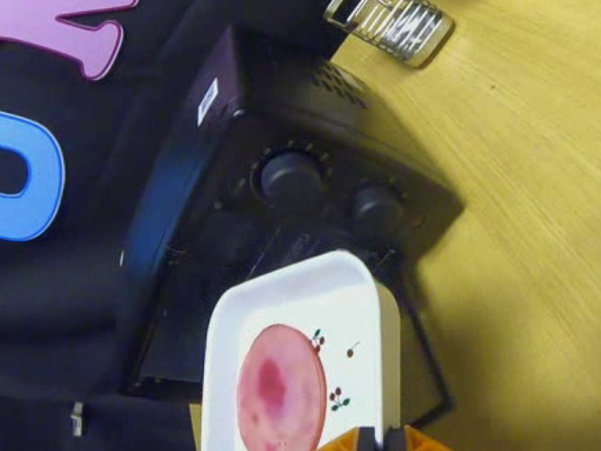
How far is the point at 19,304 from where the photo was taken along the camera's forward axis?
35.56 inches

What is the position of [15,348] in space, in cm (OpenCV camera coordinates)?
(-72.5, 32.3, 91.8)

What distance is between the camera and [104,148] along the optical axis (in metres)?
0.778

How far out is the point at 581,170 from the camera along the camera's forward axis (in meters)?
0.247

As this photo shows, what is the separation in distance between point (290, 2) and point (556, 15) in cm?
50.8

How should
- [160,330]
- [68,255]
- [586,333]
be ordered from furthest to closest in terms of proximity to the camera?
[68,255] > [160,330] > [586,333]

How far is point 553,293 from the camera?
0.243m

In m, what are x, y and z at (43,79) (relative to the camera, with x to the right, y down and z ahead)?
(-0.469, -0.295, 0.667)

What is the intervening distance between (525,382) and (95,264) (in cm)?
89.7

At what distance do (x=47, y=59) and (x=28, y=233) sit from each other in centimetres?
40.7

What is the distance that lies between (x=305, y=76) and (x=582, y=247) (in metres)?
0.247

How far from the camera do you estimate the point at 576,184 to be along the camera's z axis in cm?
24.8

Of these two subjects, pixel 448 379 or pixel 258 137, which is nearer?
pixel 258 137

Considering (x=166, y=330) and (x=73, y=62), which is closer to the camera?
(x=166, y=330)

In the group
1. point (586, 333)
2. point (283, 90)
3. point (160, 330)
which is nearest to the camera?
point (586, 333)

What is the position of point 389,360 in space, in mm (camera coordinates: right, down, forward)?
(30, 54, 150)

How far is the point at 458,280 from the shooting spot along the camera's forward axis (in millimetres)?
315

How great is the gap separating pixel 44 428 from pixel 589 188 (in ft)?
3.491

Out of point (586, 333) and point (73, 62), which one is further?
point (73, 62)

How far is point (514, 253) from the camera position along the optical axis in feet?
0.912

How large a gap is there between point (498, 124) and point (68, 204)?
0.802 meters

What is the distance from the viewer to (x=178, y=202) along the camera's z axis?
10.84 inches

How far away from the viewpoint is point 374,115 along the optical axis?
0.350 meters
